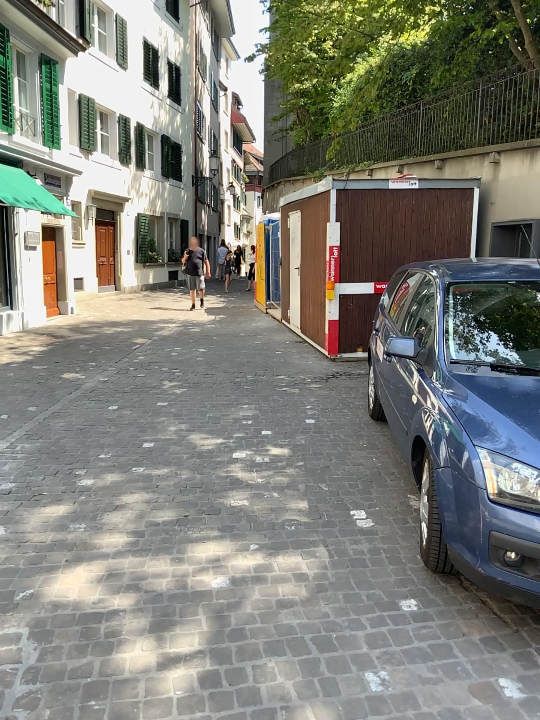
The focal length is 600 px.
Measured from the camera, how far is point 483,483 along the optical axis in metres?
2.37

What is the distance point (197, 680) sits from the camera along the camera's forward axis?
7.12ft

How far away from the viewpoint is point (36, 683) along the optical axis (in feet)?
7.10

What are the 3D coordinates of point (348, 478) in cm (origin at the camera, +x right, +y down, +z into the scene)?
(53, 82, 409)

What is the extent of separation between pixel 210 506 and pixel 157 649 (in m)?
1.35

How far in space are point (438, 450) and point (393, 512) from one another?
1.13m

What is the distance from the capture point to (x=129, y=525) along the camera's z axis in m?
3.39

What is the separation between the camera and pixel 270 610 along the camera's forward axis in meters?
2.58

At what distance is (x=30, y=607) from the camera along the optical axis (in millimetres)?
2621

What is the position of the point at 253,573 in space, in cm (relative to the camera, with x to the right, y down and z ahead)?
(-9, 103, 287)

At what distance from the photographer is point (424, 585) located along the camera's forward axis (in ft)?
9.09

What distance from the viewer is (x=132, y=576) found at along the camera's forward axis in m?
2.85

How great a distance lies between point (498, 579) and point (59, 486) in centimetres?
283

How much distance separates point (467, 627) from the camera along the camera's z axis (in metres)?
2.47

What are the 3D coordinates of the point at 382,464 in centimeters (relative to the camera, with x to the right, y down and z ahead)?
(81, 77, 436)

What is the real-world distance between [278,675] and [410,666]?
50cm

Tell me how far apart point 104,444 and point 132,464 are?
0.56 m
